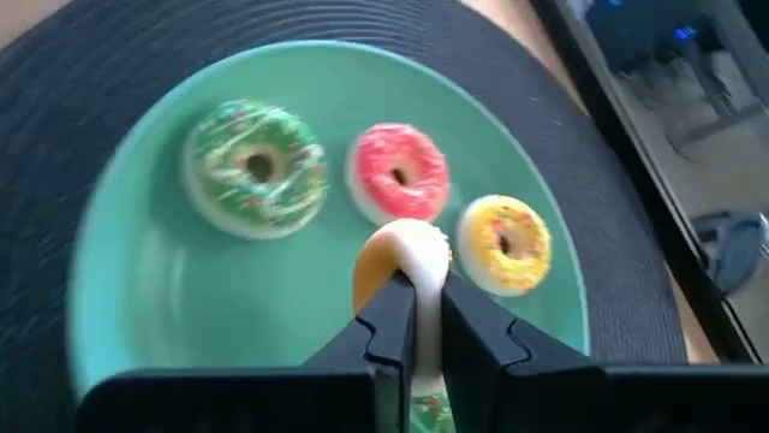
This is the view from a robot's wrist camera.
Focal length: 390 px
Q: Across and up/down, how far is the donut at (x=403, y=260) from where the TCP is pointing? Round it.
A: left by 1 centimetre, up by 1 centimetre
